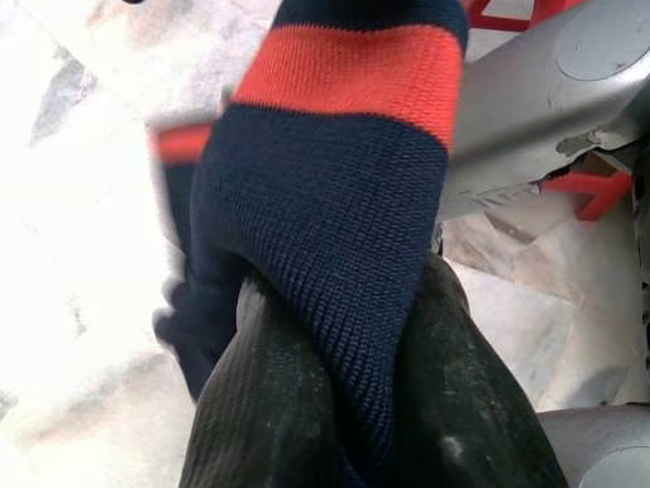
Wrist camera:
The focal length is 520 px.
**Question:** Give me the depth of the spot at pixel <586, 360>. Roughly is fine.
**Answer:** Approx. 33 inches

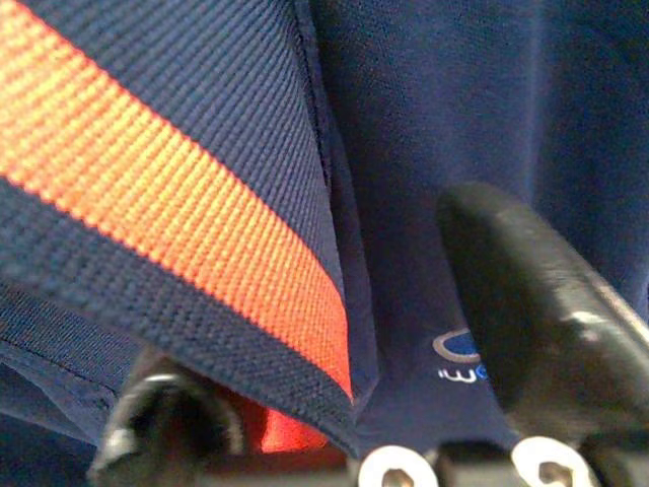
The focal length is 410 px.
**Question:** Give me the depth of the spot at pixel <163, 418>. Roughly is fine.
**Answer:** Approx. 3 inches

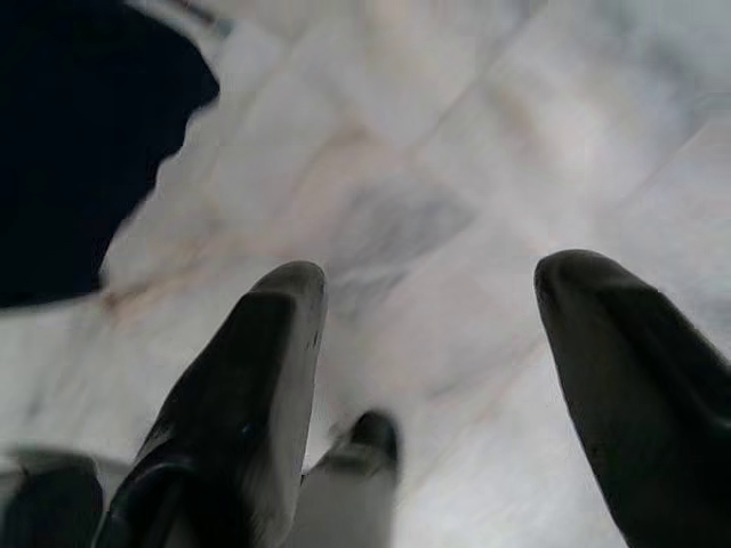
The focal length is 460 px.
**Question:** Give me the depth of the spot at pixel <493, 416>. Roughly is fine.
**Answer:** Approx. 24 inches

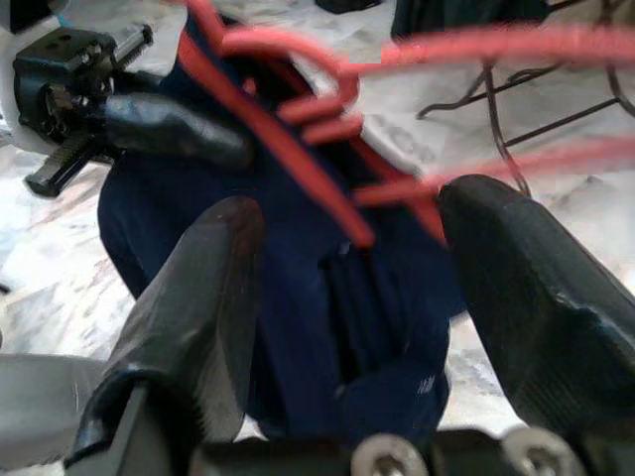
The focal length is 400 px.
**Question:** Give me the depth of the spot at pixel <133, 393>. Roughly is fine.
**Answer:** Approx. 3 inches

